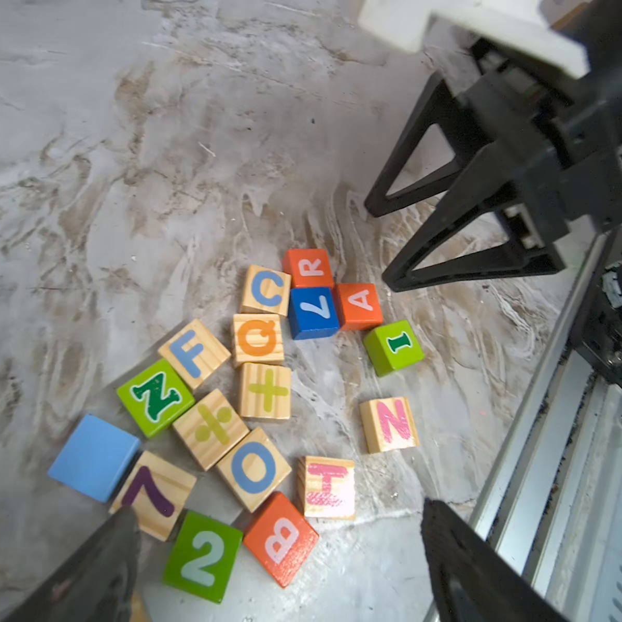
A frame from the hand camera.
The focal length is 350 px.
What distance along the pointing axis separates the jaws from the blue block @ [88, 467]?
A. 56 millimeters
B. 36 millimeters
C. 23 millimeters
A
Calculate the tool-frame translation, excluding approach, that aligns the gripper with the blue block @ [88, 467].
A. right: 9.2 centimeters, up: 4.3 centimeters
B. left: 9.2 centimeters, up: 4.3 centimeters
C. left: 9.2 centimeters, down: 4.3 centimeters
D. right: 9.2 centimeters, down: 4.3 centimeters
C
